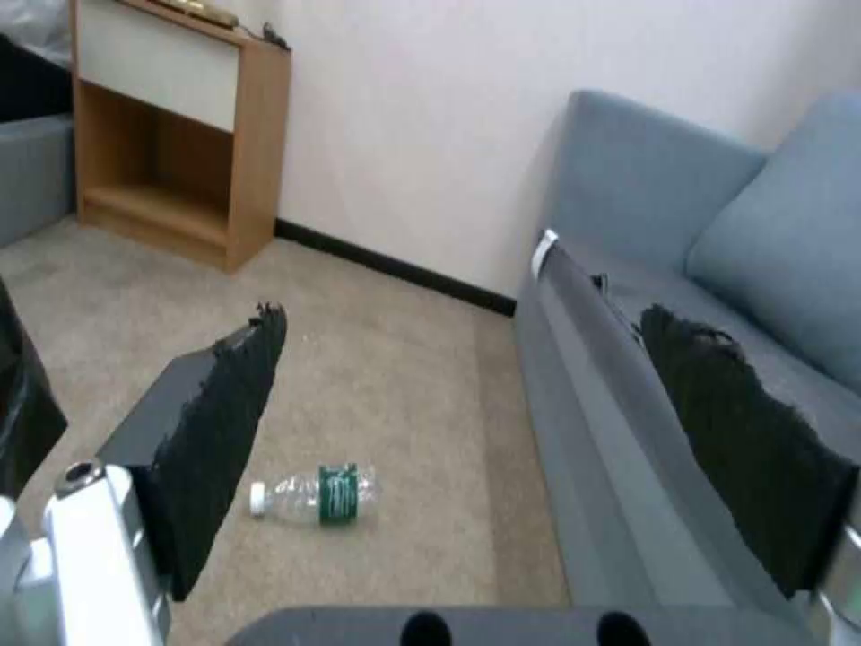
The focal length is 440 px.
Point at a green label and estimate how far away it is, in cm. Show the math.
Pixel: (339, 483)
Edge pixels: (320, 494), (357, 493)
Apparent size = sqrt((357 - 320)**2 + (494 - 493)**2) = 37 px
Physical size ~ 5.2 cm
Distance from the camera = focal length * physical size / apparent size = 440 * 5.2 / 37 = 61.8 cm
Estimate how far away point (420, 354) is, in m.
1.105
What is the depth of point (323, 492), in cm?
61.2
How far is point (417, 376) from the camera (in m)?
1.019
